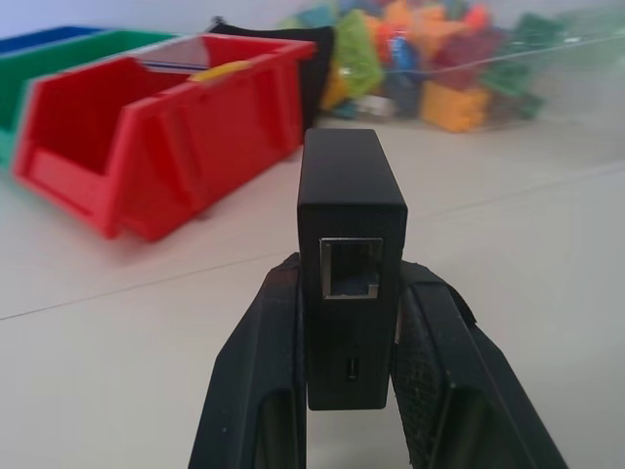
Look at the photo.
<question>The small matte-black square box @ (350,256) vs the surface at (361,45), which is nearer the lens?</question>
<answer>The small matte-black square box @ (350,256)</answer>
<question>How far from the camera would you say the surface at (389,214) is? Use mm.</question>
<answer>Around 69 millimetres</answer>
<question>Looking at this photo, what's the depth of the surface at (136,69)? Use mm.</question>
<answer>Around 303 millimetres</answer>
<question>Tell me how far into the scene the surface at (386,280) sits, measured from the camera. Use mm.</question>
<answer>Around 74 millimetres</answer>
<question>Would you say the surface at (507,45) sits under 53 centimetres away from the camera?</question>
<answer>Yes</answer>
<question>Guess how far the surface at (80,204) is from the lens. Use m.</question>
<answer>Around 0.230 metres</answer>
